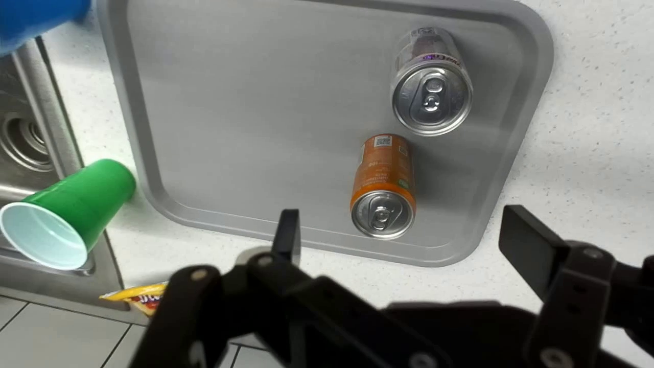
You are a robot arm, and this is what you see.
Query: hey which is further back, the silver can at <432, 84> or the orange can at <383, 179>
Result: the orange can
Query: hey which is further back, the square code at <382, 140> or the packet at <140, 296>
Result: the packet
